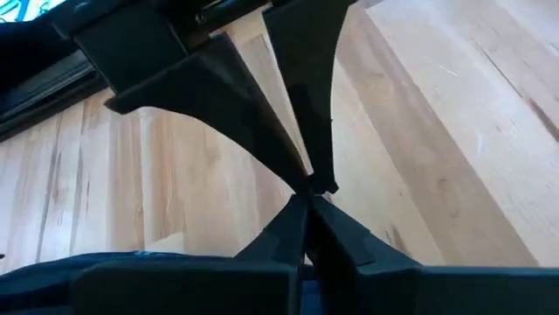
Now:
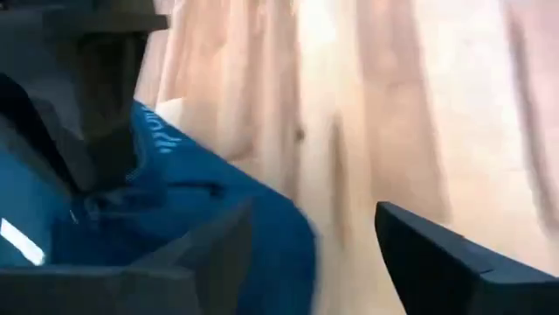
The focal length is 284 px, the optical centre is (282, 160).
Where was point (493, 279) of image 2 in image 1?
on the gripper
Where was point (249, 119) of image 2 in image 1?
hidden
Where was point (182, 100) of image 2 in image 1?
[181, 234]
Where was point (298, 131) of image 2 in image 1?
hidden
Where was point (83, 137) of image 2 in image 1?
moved
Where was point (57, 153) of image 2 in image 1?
moved
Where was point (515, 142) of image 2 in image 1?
out of view
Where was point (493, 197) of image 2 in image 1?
out of view
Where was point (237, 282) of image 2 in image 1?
on the gripper
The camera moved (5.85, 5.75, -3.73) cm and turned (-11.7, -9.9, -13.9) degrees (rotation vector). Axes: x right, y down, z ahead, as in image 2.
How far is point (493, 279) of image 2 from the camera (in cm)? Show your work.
Match in image 1: it moves with the camera, so can't triangulate
Depth ≈ 5.1 cm
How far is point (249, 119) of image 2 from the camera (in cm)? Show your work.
Match in image 1: hidden, so can't triangulate
Depth ≈ 25.6 cm
